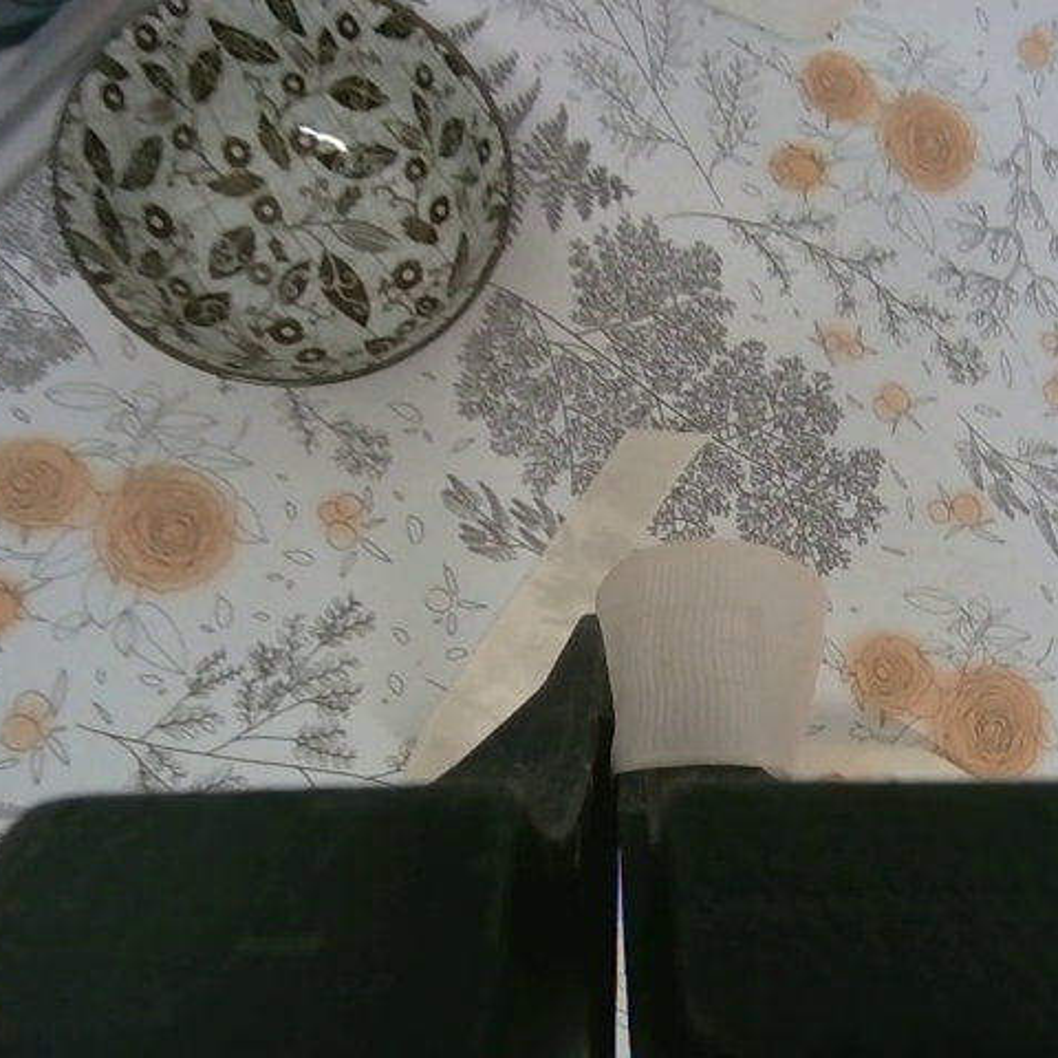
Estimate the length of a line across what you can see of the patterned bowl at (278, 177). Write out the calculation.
Actual size ≈ 11.6 cm
Edges: (56, 192), (510, 192)
Size in the image = 510 − 56 = 454 px
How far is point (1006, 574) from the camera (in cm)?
31.3
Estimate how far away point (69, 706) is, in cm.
25.6
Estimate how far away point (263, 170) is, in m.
0.269
